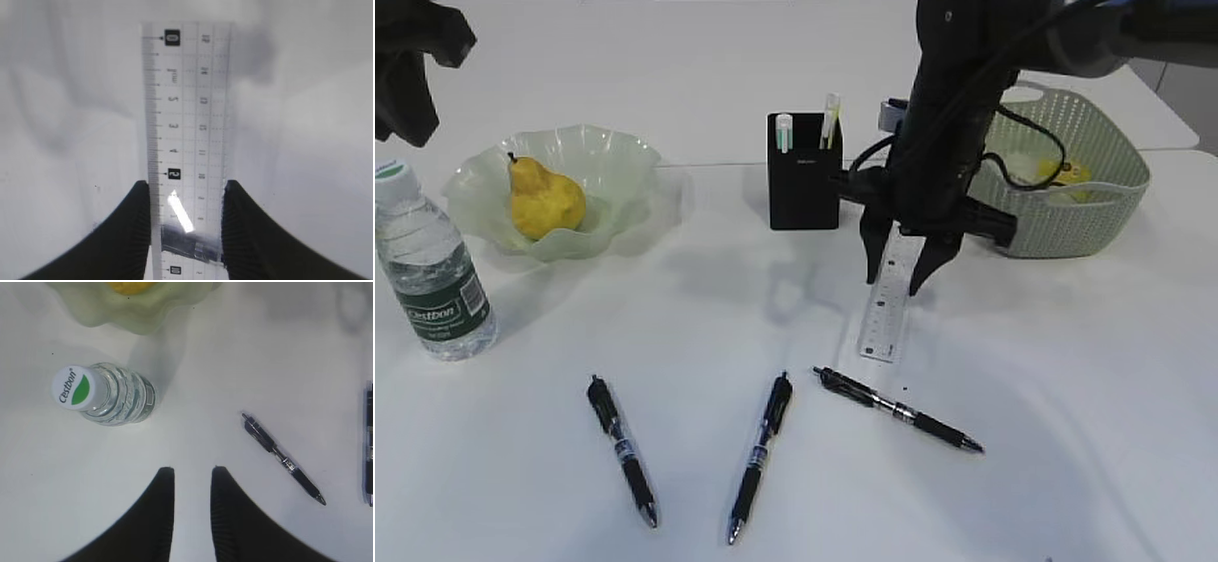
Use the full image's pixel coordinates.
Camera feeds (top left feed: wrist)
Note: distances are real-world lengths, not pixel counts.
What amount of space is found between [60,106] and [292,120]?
0.14m

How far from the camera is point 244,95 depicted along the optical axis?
16.2 cm

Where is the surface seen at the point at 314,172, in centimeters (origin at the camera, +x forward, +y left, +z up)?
(17.4, -7.6, -2.7)

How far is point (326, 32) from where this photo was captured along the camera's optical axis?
0.14 meters

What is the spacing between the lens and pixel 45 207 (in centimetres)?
21.5

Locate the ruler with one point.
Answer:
(186, 117)

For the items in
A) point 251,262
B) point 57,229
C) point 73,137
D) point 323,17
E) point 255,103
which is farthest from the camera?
point 57,229

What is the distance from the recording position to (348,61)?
0.15 meters

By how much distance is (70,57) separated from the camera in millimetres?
169

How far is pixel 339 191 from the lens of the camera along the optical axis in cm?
17.6

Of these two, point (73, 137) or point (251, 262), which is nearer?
point (251, 262)

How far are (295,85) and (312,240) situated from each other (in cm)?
10.7

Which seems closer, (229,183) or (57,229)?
(229,183)

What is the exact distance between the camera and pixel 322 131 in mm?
164

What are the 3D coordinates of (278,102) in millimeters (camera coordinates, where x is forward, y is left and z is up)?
(161, -51, 15)

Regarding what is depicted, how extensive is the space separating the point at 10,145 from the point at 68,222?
70mm

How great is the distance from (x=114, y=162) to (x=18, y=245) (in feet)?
0.40

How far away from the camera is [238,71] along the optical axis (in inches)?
6.21
